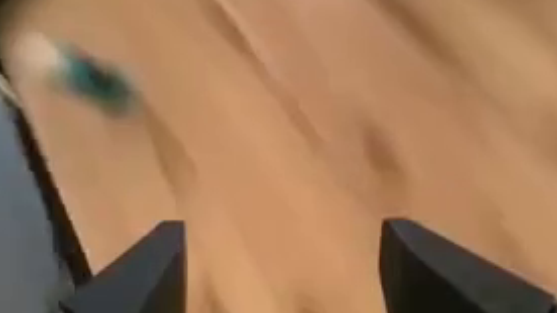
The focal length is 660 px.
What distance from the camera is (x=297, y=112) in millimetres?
469

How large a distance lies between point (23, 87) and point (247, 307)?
1.215 ft

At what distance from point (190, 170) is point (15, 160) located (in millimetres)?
240

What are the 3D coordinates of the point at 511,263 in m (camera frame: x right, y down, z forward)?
(0.127, 0.058, 0.369)

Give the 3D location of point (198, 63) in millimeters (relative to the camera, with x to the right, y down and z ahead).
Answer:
(-67, -77, 534)

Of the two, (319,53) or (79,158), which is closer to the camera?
(319,53)

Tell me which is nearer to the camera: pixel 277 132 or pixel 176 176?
pixel 277 132

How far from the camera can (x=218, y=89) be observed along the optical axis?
51.5 centimetres

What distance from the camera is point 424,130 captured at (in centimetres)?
41.4

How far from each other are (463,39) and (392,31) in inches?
1.93

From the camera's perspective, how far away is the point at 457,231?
38.8 centimetres

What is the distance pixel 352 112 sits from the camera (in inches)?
17.54

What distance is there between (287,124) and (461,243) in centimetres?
15.0

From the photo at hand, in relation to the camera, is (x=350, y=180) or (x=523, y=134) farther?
(x=350, y=180)

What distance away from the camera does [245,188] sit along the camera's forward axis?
0.479 m

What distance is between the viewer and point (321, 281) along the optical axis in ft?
1.405

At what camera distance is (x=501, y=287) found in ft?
0.262

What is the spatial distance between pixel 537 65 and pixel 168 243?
0.342 m

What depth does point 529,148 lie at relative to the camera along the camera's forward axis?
37.8 cm

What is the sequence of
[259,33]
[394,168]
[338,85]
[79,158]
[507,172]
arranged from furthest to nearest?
[79,158]
[259,33]
[338,85]
[394,168]
[507,172]

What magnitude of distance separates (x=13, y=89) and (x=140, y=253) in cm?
64.8

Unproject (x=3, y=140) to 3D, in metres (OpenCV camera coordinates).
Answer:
(-0.294, -0.017, 0.675)

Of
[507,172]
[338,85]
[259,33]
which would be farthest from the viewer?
[259,33]
